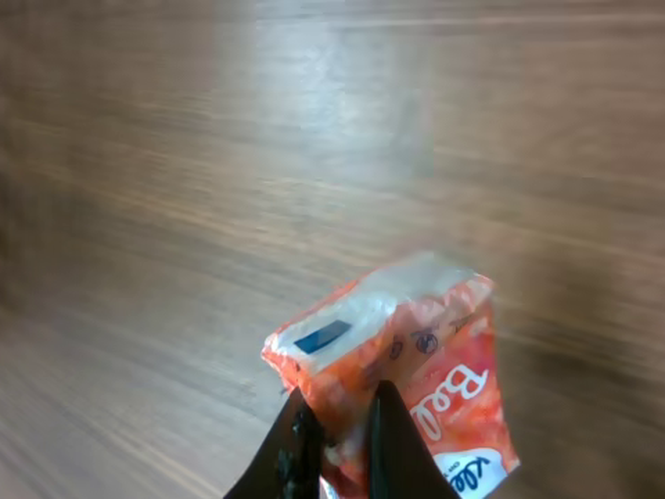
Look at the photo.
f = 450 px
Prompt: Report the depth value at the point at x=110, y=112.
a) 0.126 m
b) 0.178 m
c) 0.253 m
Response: c)

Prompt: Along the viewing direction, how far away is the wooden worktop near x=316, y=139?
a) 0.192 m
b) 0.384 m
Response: a)

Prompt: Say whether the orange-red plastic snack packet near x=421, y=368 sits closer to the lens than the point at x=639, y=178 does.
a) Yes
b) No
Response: a)

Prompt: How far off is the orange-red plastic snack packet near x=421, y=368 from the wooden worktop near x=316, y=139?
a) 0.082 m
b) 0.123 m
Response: b)

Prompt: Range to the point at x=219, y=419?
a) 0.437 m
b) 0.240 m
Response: b)

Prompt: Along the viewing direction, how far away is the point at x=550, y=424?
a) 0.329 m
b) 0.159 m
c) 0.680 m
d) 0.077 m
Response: b)

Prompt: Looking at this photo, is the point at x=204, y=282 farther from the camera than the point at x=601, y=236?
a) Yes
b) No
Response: a)

